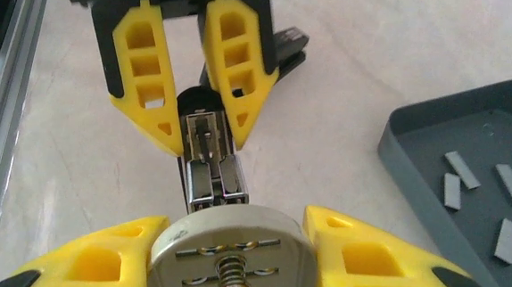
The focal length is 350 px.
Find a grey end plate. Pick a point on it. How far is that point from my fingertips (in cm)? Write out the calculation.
Where the fingertips would meet: pixel (233, 232), depth ≈ 9.3 cm
Grey end plate: pixel (259, 236), depth ≈ 6.8 cm
Forward = object depth - fingertip depth = 6.8 - 9.3 = -2.5 cm
Right of the fingertips ≈ 0.5 cm
Down from the fingertips ≈ -0.9 cm
Distance = sqrt(forward^2 + right^2 + down^2) = sqrt((-2.5)^2 + 0.5^2 + (-0.9)^2) = 2.7 cm
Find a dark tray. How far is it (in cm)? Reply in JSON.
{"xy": [473, 123], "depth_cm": 36.2}
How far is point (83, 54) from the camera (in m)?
0.394
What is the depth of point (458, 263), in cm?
26.3
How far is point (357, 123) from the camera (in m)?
0.358
